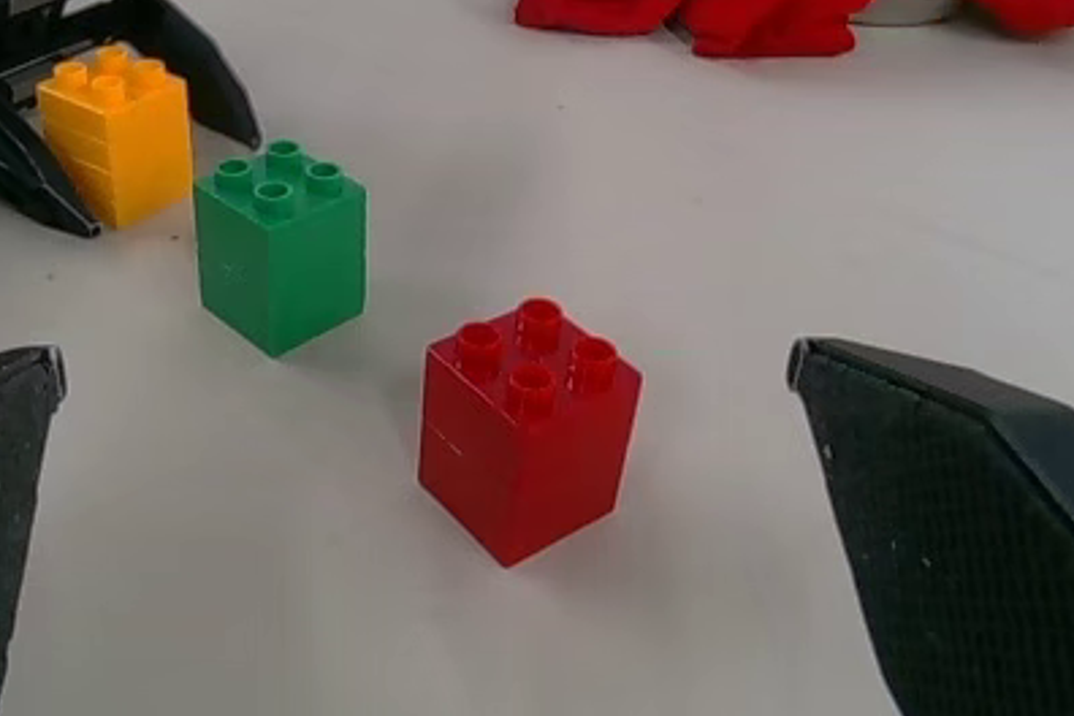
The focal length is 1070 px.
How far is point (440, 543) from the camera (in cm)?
21.8
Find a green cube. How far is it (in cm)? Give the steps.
Pixel: (280, 218)
Opposite edges: (280, 142), (280, 353)
Size in the image = 353 - 142 = 211 px
Real size ~ 5.3 cm
Distance from the camera = focal length * real size / size in the image = 1070 * 5.3 / 211 = 26.9 cm
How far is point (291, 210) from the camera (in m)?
0.252
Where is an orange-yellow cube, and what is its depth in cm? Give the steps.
Pixel: (112, 109)
Opposite edges: (87, 58), (165, 204)
Size in the image = sqrt((165 - 87)**2 + (204 - 58)**2) = 166 px
Real size ~ 4.7 cm
Distance from the camera = focal length * real size / size in the image = 1070 * 4.7 / 166 = 30.3 cm
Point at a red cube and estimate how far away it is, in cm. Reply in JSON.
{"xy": [527, 397], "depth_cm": 19.2}
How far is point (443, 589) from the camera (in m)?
0.207
